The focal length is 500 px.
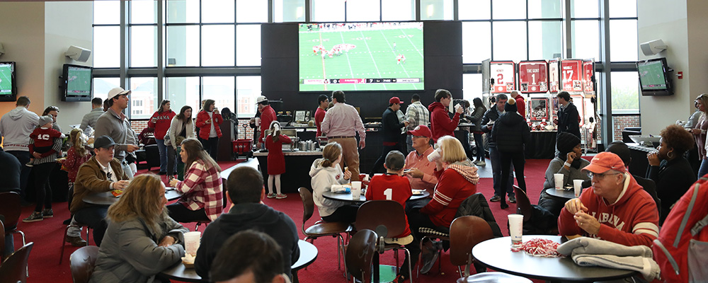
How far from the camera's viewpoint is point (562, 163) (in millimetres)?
4840

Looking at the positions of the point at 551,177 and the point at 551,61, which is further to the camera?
the point at 551,61

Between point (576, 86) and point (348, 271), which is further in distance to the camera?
point (576, 86)

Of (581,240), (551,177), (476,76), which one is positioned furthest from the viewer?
(476,76)

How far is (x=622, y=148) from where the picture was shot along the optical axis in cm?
453

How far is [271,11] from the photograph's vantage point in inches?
601

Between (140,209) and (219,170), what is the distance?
5.97ft

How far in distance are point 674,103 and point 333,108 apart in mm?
9740

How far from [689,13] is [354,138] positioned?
9554 mm

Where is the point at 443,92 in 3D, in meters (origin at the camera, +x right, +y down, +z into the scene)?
(1.35, -0.74, 7.57)

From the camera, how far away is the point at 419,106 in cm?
931

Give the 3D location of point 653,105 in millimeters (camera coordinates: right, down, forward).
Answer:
(8004, -957, 13391)

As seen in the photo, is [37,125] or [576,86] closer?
[37,125]

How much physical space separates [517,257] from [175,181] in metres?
3.20

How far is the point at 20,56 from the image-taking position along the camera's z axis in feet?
40.1

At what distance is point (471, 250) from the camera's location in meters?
3.05

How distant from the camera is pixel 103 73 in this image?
49.9 feet

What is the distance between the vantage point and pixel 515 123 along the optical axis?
6621mm

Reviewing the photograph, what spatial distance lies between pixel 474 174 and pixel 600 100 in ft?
43.1

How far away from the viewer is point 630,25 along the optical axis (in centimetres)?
1513

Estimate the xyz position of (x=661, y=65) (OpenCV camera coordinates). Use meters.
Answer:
(7.76, -1.92, 12.62)

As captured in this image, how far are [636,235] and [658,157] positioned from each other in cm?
289

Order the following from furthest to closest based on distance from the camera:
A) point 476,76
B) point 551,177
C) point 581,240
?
point 476,76
point 551,177
point 581,240
